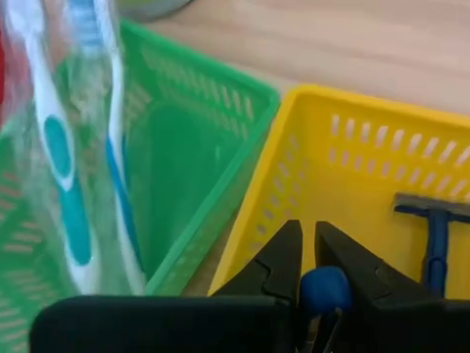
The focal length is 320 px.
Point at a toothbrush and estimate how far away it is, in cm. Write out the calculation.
Position in the image: (45, 94)
Opposite edges: (43, 148), (72, 141)
Size in pixels = sqrt((72 - 43)^2 + (148 - 141)^2) = 30 px
Real size: about 1.4 cm
Distance = focal length * real size / size in pixels = 320 * 1.4 / 30 = 14.9 cm
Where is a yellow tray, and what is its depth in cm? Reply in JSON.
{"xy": [358, 147], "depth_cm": 15.3}
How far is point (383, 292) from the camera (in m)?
0.061
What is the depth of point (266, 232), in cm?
13.7
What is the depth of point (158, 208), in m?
0.189
